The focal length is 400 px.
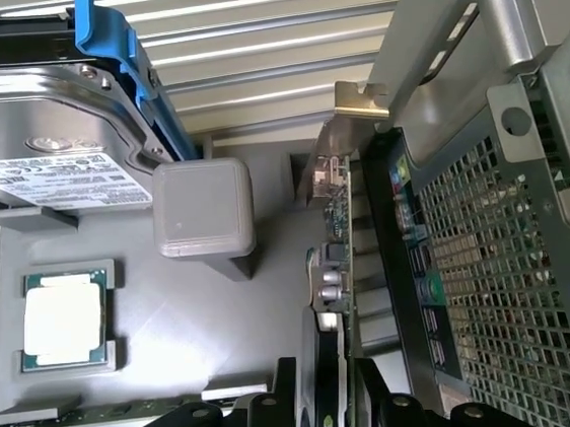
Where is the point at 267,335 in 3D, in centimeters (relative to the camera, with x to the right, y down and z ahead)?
(-1.1, 7.5, 24.5)

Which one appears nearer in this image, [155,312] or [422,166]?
[422,166]

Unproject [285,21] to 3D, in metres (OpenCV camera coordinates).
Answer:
(0.001, -0.144, 0.302)

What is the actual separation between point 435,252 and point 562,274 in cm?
9.1

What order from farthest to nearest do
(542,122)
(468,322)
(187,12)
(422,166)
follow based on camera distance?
(187,12) → (422,166) → (468,322) → (542,122)

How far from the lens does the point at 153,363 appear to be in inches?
9.48

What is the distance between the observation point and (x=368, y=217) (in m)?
0.262

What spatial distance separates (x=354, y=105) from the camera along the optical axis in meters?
0.132

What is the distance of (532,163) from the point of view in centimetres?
11.9

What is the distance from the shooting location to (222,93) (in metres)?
0.288

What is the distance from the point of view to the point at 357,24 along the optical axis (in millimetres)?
302

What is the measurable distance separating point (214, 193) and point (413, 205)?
13.9 centimetres

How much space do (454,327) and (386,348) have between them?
0.062 meters

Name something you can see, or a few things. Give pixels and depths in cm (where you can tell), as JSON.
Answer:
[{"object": "perforated case wall", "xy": [501, 277], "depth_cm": 14.7}, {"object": "upright gpu", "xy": [336, 248]}]

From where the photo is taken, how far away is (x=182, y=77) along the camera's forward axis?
0.290m

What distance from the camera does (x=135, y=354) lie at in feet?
0.794

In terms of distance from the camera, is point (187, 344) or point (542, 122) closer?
point (542, 122)

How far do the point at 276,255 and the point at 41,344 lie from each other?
145mm
